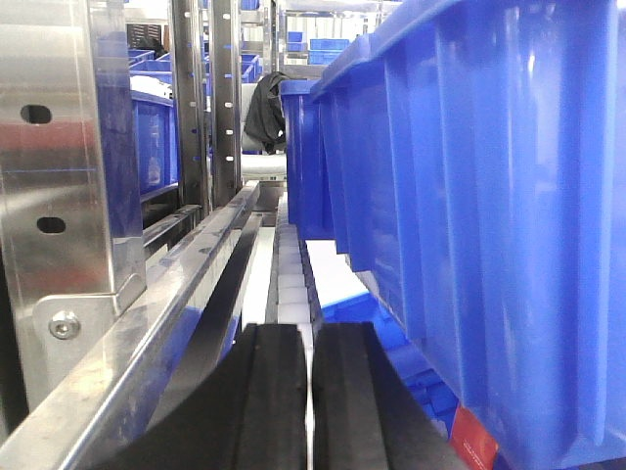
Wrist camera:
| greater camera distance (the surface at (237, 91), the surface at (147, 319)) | the surface at (237, 91) |
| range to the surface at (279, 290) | 0.38 m |
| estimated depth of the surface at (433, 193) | 0.21 m |
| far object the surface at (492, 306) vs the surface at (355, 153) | the surface at (355, 153) |
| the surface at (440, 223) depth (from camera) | 0.21 m |
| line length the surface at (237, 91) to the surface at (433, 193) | 0.76 m |
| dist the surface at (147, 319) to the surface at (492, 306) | 0.15 m |
